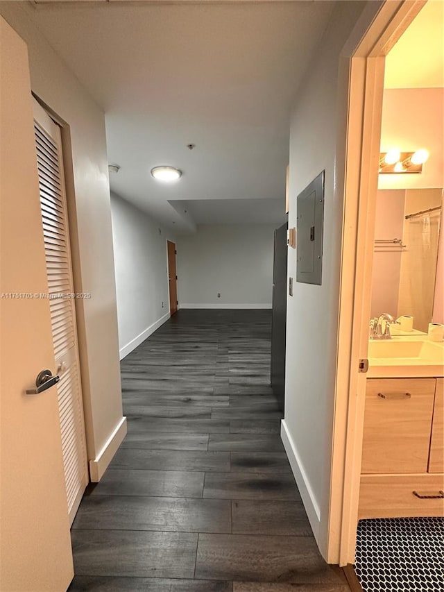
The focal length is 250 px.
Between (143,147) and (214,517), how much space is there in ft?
8.61

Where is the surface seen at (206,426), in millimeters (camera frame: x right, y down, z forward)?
(-133, 1114, 2107)

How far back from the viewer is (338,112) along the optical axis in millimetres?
940

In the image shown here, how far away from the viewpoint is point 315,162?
1.24 metres

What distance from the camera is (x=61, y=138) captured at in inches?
51.4

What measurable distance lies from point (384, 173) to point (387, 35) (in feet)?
3.25

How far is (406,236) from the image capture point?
1656mm

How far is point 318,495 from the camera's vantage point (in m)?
1.23

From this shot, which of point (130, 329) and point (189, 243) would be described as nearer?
point (130, 329)

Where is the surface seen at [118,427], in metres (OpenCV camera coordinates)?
(-0.78, 1.00, 1.88)

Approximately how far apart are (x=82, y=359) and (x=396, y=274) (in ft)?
6.89

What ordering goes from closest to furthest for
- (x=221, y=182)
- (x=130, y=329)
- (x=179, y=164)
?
(x=179, y=164) → (x=221, y=182) → (x=130, y=329)

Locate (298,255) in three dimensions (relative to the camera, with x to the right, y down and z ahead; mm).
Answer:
(480, -256, 1544)

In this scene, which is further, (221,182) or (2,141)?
(221,182)

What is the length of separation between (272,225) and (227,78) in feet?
20.4

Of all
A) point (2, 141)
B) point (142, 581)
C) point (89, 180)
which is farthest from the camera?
point (89, 180)

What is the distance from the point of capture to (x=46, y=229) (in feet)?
3.82

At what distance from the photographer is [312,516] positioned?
1263 millimetres

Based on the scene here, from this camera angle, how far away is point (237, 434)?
6.58 ft

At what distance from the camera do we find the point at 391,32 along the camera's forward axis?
76 cm

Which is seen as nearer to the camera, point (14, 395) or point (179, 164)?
point (14, 395)

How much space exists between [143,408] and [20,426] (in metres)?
1.74

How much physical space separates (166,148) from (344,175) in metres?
1.70
